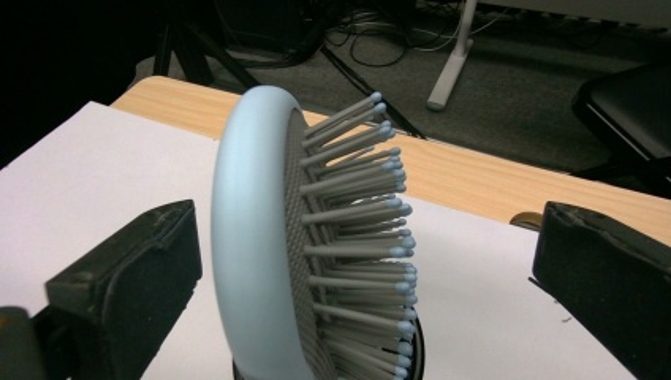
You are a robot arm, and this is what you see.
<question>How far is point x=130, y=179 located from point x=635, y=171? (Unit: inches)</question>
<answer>33.8</answer>
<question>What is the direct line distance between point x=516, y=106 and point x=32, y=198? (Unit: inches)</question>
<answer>56.9</answer>
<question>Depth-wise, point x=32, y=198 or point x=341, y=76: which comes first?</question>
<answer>point x=32, y=198</answer>
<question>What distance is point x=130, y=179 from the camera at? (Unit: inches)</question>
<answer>14.2</answer>
